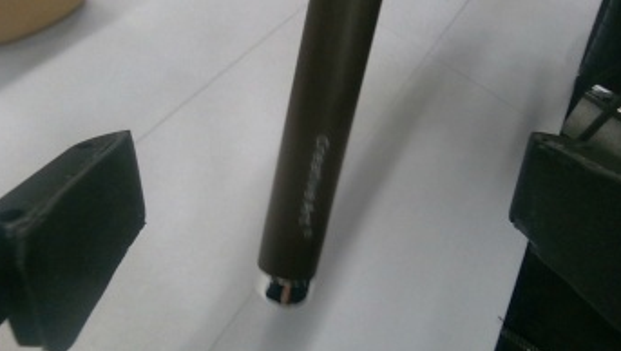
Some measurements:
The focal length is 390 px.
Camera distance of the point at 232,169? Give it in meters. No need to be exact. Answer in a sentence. In this image, the depth of the point at 232,169 is roughly 0.20 m.
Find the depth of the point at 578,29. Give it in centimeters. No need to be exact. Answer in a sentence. Measured from the camera, the point at 578,29 is 36 cm away.
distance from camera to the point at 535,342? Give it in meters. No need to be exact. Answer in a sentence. In camera coordinates, the point at 535,342 has a depth of 0.19 m.
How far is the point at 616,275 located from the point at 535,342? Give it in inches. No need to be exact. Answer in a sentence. A straight line from the point at 616,275 to the point at 535,342 would be 6 in long.
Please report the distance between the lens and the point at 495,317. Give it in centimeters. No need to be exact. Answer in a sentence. The range from the camera to the point at 495,317 is 20 cm.
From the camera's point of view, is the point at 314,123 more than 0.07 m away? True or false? True
